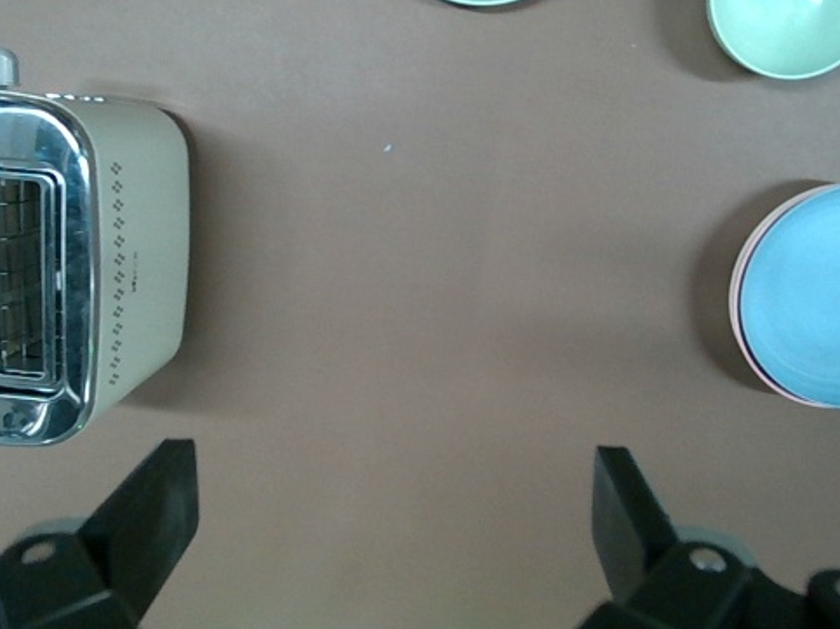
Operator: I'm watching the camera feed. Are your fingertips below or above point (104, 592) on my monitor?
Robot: Above.
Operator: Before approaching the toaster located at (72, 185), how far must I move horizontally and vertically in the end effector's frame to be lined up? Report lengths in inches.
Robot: Left by 9.2 in, then up by 2.6 in.
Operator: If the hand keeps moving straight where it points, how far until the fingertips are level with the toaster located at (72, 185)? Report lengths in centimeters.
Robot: 28.9 cm.
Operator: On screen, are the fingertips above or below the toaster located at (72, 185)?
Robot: Below.
